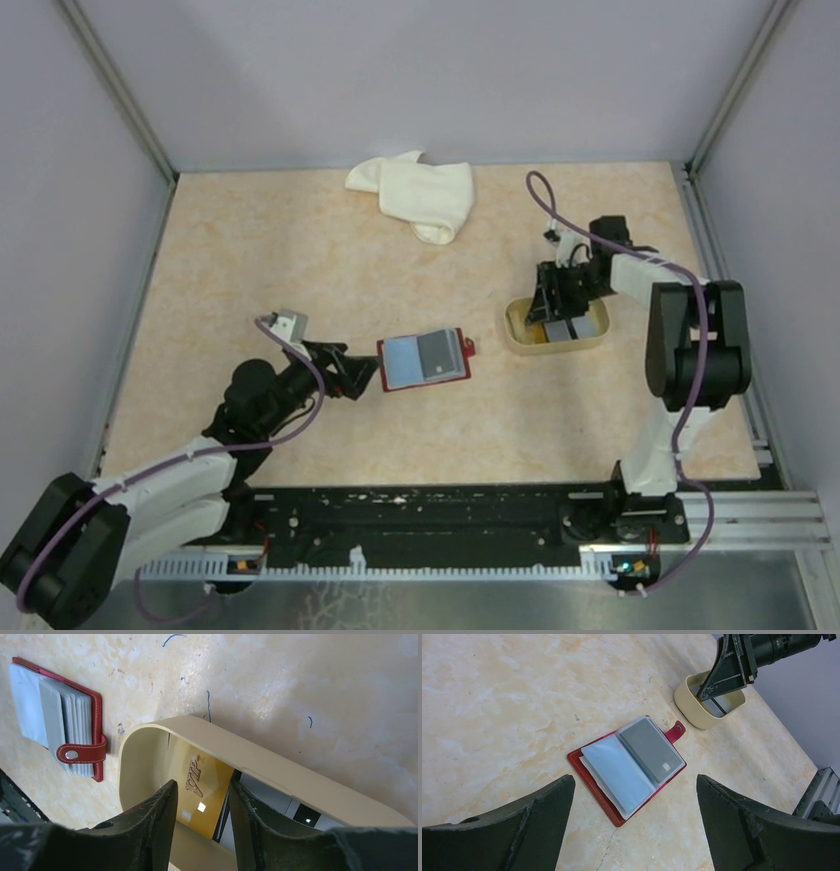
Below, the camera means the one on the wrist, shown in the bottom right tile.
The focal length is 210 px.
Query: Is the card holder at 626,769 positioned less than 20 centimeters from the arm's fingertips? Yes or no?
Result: Yes.
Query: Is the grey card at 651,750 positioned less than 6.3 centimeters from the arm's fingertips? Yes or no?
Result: No.
